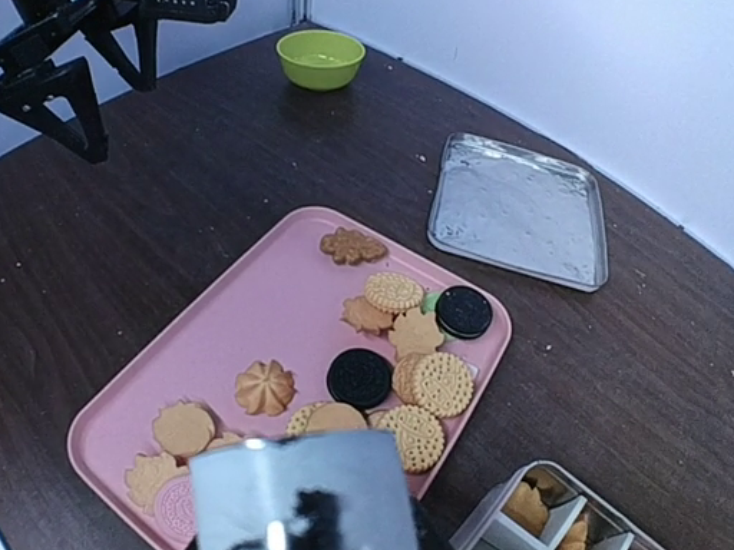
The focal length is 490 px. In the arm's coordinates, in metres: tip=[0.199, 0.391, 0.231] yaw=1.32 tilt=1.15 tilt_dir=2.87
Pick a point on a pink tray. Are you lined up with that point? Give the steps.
Pink tray: pixel (273, 305)
Spot straight below the gripper: (319, 518)
Gap right in the picture ~ -0.028 m
Gap up in the picture ~ 0.210 m
Picture right, in the arm's axes = (cos(yaw), sin(yaw)) = (cos(1.32), sin(1.32)) = (0.248, 0.969)
Picture up, in the arm's axes = (-sin(yaw), cos(yaw)) = (-0.969, 0.248)
Move = gap right * picture right + gap up * picture up = -0.028 * (0.248, 0.969) + 0.210 * (-0.969, 0.248) = (-0.210, 0.025) m
New position = tip + move = (0.199, 0.391) + (-0.210, 0.025) = (-0.011, 0.416) m
Distance to move = sqrt((-0.210)**2 + 0.025**2) = 0.211 m
Lined up (within 0.02 m)? 0.211 >= 0.02, so no
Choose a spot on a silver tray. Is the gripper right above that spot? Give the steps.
Silver tray: pixel (519, 211)
Spot straight below the gripper: (319, 518)
Gap right in the picture ~ 0.219 m
Gap up in the picture ~ 0.330 m
Picture right, in the arm's axes = (cos(yaw), sin(yaw)) = (cos(1.32), sin(1.32)) = (0.248, 0.969)
Picture up, in the arm's axes = (-sin(yaw), cos(yaw)) = (-0.969, 0.248)
Move = gap right * picture right + gap up * picture up = 0.219 * (0.248, 0.969) + 0.330 * (-0.969, 0.248) = (-0.265, 0.294) m
New position = tip + move = (0.199, 0.391) + (-0.265, 0.294) = (-0.066, 0.685) m
Distance to move = sqrt((-0.265)**2 + 0.294**2) = 0.396 m
Lined up (within 0.02 m)? 0.396 >= 0.02, so no
